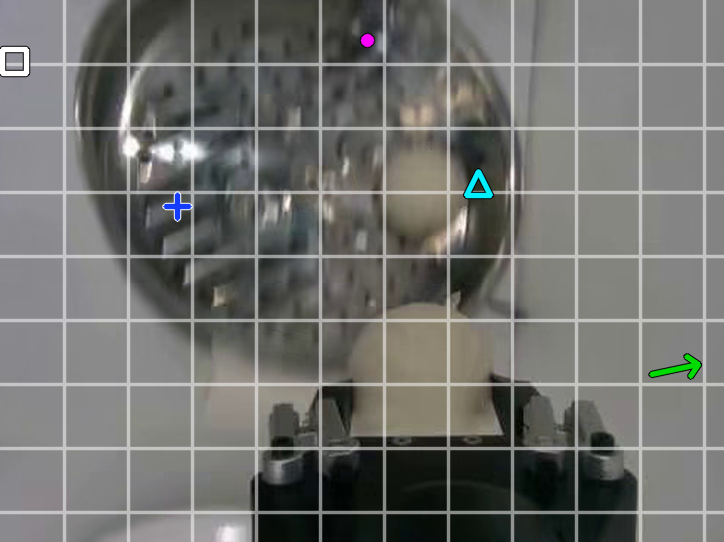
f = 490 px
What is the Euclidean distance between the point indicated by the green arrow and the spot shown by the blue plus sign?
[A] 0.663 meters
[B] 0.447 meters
B
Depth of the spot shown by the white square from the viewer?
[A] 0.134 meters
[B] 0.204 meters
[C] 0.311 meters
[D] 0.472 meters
D
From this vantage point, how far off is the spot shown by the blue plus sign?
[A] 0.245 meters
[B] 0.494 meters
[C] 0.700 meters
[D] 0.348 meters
D
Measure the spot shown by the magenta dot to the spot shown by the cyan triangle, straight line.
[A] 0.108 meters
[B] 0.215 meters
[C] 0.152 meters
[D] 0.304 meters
C
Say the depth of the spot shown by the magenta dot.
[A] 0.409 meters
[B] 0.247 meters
A
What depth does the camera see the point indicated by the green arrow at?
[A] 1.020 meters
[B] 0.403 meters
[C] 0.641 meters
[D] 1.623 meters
B
